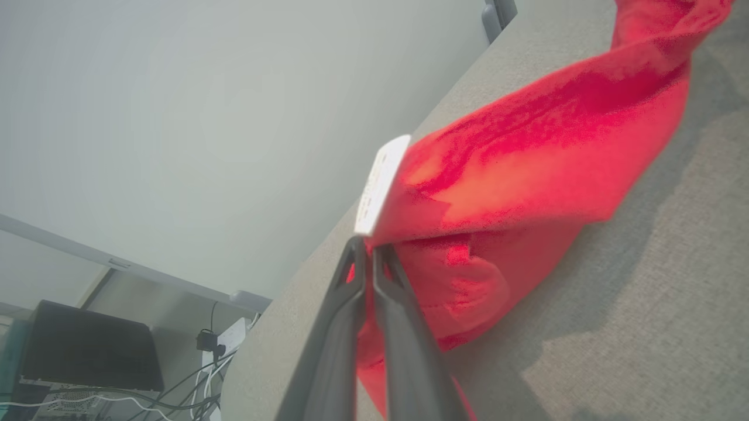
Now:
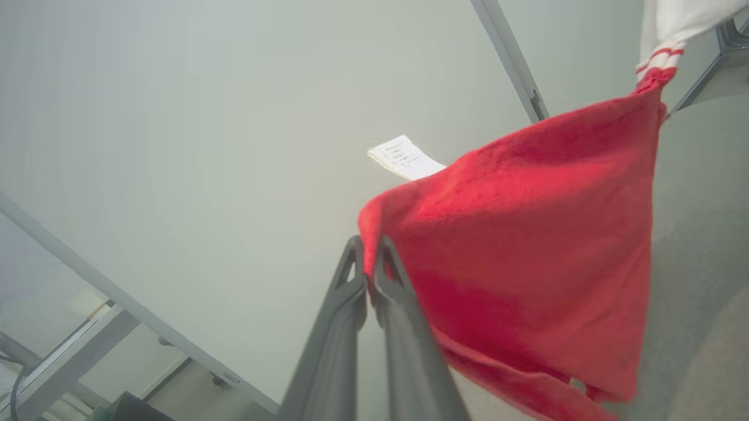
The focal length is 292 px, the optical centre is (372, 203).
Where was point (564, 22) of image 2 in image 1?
out of view
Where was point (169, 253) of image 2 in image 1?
out of view
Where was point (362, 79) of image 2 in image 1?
out of view
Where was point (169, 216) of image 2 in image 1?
out of view
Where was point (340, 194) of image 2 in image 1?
[205, 21]
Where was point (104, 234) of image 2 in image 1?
out of view
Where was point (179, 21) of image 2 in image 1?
out of view
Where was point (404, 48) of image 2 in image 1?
out of view
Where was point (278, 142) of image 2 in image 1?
out of view
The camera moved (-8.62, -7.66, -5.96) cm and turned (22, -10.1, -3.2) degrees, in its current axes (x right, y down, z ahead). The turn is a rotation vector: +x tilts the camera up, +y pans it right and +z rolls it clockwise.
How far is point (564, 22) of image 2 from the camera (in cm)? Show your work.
Match in image 1: out of view, so can't triangulate
Estimated depth ≈ 75.3 cm
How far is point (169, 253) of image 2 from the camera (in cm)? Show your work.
Match in image 1: out of view, so can't triangulate
Estimated depth ≈ 46.9 cm
